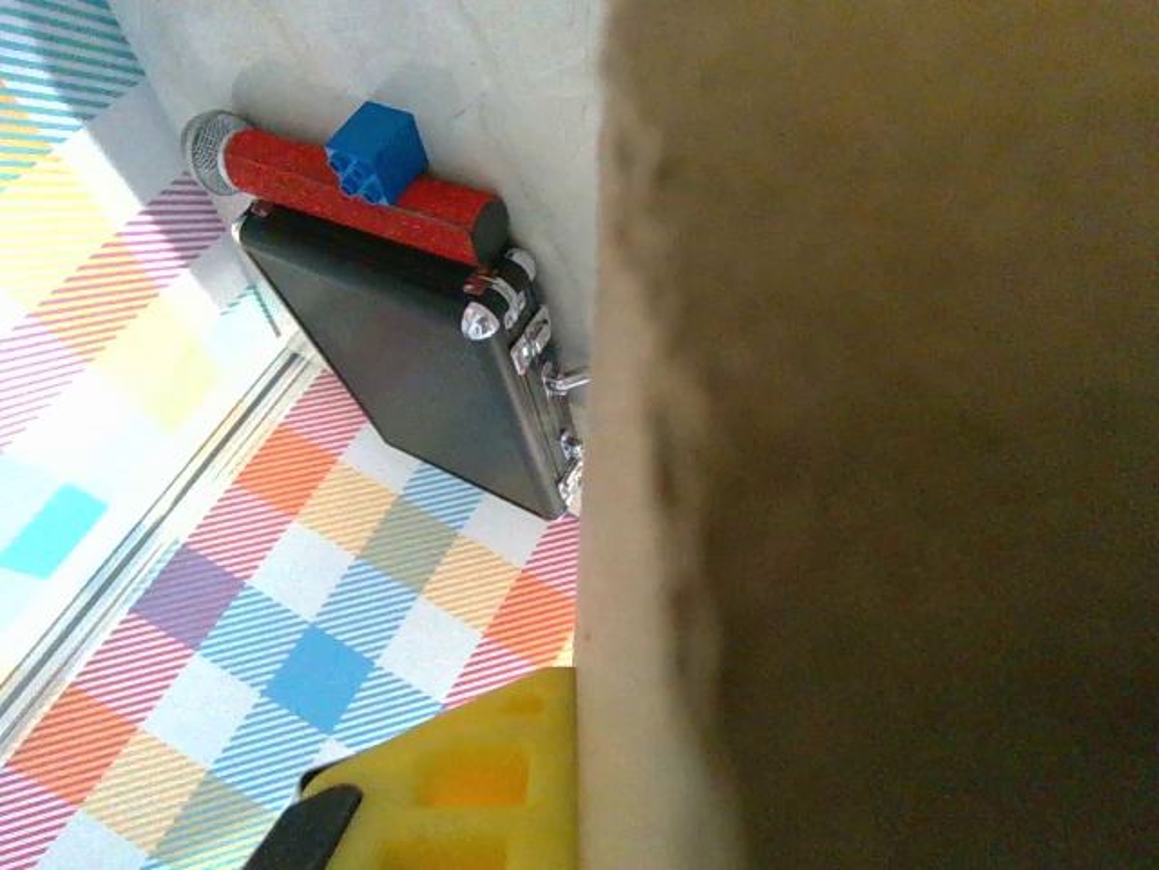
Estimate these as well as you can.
Query: Suppose the planner flips the frame vertically. Which side, left or right, holds the blue block @ (x=373, y=151)?
Result: left
Query: Splitting the image down the middle, would the right piece hold less or more of the red cylinder @ (x=401, y=216) than the left piece?
Result: less
Query: Between the blue block @ (x=373, y=151) and the image centre, which has the smaller pixel x-coordinate, the centre or the object?
Result: the object
Query: Someone directly behind the camera, looking where it looks, wants to face the red cylinder @ (x=401, y=216). Should they turn left or right?
Result: left
